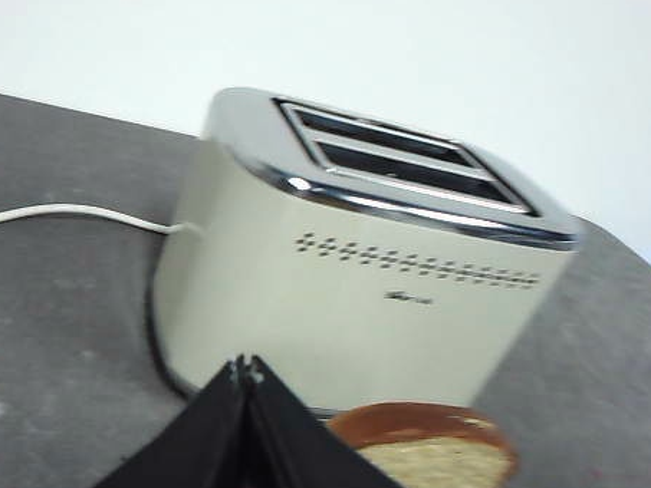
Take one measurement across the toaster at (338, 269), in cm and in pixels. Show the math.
Actual span: about 24.1 cm
Opposite edges: (178, 228), (528, 319)
Span in pixels = sqrt((528 - 178)^2 + (319 - 228)^2) = 362 px
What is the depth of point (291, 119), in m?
0.419
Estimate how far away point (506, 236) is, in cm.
38.5
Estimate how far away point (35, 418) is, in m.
0.390
